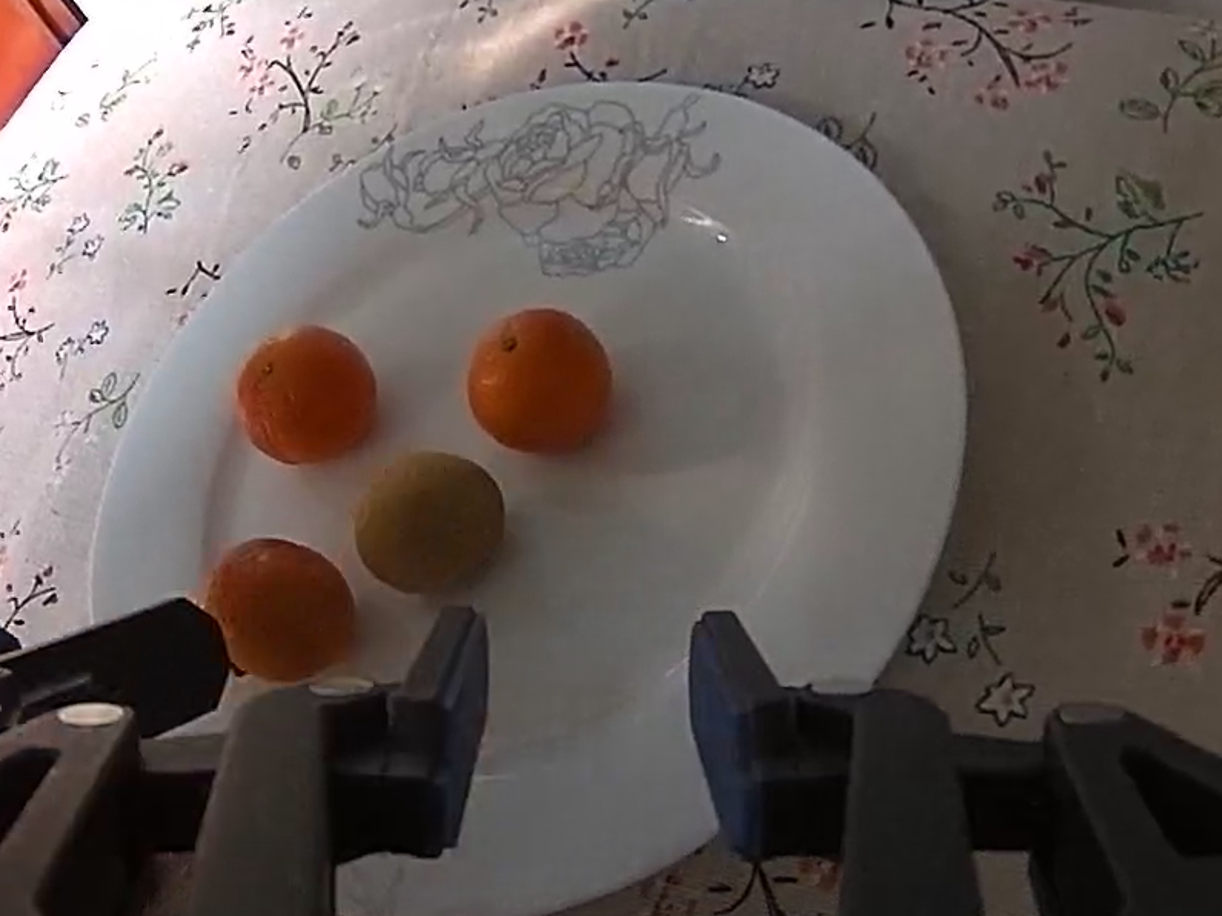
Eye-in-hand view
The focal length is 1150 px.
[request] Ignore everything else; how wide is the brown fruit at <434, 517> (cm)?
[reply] about 3.0 centimeters
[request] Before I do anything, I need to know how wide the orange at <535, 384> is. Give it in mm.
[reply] about 29 millimeters
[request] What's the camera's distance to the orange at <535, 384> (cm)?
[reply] about 22.5 centimeters
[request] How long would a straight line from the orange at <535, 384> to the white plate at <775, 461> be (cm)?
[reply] about 4.9 centimeters
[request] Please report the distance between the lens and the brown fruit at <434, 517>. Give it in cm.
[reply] about 22.3 centimeters
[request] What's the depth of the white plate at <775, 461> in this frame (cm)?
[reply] about 21.8 centimeters
